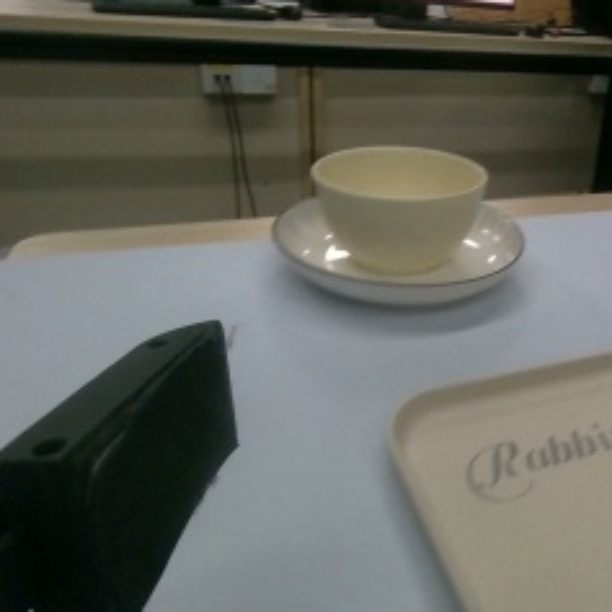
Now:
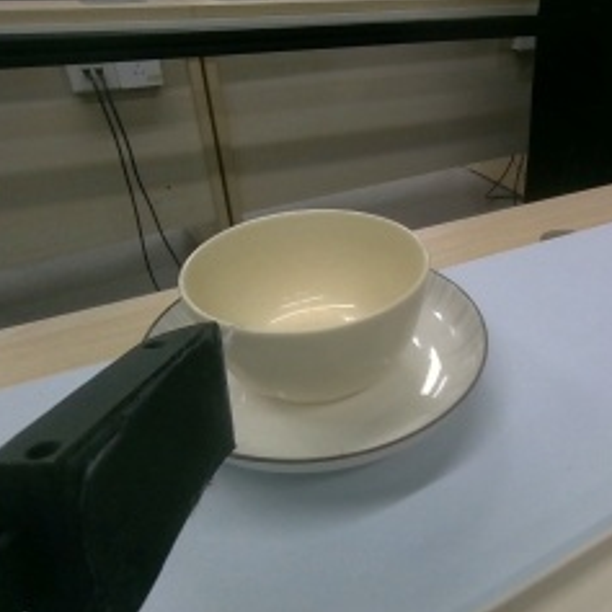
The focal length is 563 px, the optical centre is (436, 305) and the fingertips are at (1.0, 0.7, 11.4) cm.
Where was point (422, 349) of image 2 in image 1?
[470, 247]
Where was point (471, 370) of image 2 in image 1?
[506, 259]
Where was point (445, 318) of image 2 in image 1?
[492, 232]
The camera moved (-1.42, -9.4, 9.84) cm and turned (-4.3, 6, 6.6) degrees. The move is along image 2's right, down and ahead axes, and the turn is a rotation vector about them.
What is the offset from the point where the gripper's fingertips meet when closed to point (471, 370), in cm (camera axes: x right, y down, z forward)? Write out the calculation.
Match in image 1: (506, 259)
Lens distortion: small
With the camera's turn undone = (506, 259) rotated by (4.3, -6, -6.6) degrees = (439, 212)
Parallax in y = 212 - 370 = -158 px
Pixels from centre = 212 - 305 = -93 px
Depth = (focal length * move down - pixels from centre * move ahead) / parallax = (563 * (-9.4) - (-93) * 9.84) / (-158) = (-5292.2 - (-915.12)) / (-158) = -4377.08 / (-158) = 27.7 cm
Right of the camera = (x - centre x) * depth / focal length = (471 - 436) * 27.7 / 563 = 1.7 cm
Down from the camera = (y - centre y) * depth / focal length = (370 - 305) * 27.7 / 563 = 3.2 cm
Offset = (right, down, depth) - fingertips = (1.7, 3.2, 27.7) - (1.0, 0.7, 11.4) = (0.7, 2.5, 16.3) cm
If I closed now, would that point be between the fingertips? no
